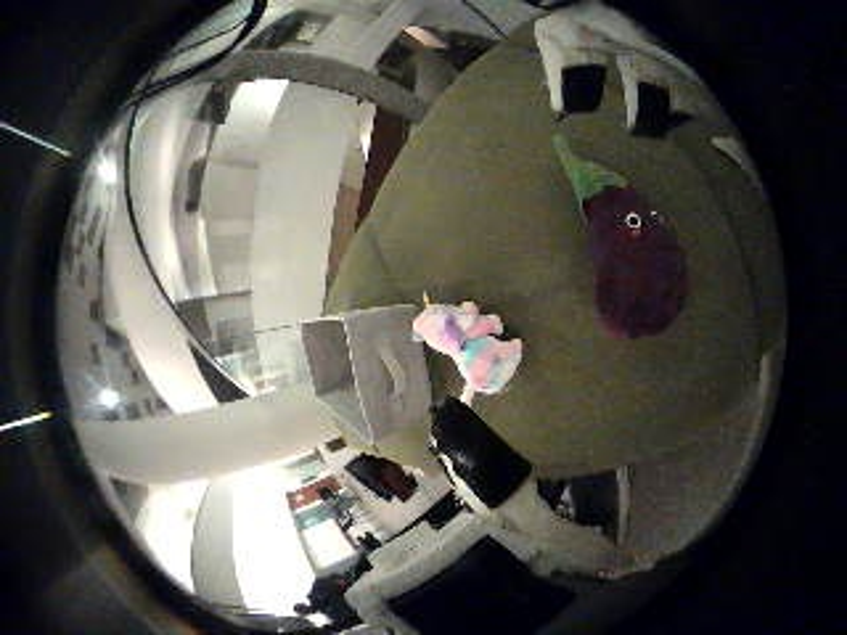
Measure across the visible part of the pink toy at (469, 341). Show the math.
Real span ≈ 12.1 cm
Endpoints: (441, 305), (503, 384)
Span in pixels = sqrt((503 - 441)^2 + (384 - 305)^2) = 100 px
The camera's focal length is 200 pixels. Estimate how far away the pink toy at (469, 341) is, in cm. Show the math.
Distance from the camera = focal length * real span / span in pixels = 200 * 12.1 / 100 = 24.2 cm
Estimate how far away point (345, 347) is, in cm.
62.2
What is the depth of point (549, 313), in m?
0.232
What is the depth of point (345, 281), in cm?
66.3
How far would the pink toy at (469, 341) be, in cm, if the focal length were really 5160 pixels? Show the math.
Distance from the camera = focal length * real span / span in pixels = 5160 * 12.1 / 100 = 624.4 cm
